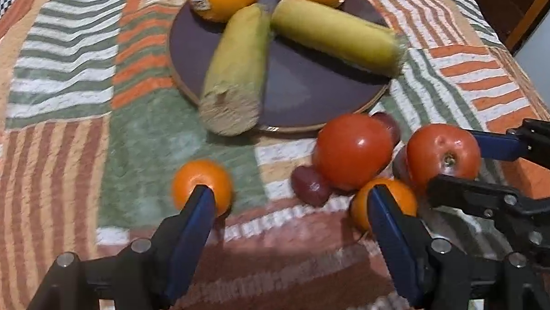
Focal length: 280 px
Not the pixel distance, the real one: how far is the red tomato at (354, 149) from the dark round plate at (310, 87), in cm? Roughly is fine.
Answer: Best guess: 8cm.
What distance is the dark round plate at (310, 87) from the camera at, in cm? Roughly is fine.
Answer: Close to 21cm.
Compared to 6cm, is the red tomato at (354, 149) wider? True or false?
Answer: false
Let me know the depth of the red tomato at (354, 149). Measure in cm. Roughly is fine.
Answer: Approximately 15cm.
